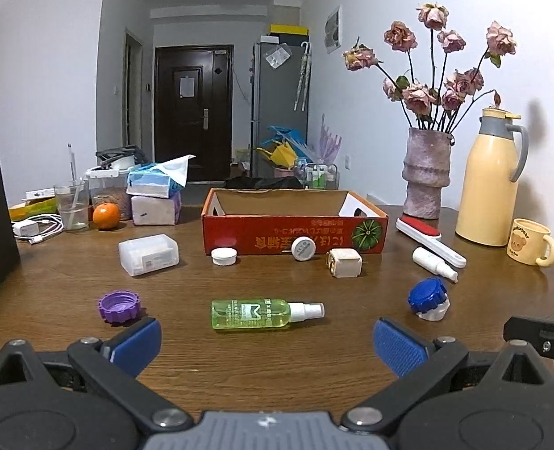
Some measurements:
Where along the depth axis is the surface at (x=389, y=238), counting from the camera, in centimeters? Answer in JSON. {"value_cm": 68.5}
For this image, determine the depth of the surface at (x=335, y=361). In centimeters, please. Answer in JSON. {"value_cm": 32.0}
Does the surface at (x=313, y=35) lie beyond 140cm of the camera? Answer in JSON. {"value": true}
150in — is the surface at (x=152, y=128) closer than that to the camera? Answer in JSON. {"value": false}
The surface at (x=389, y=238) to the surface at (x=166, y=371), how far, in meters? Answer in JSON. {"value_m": 0.538}
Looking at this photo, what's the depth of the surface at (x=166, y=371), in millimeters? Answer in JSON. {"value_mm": 291}
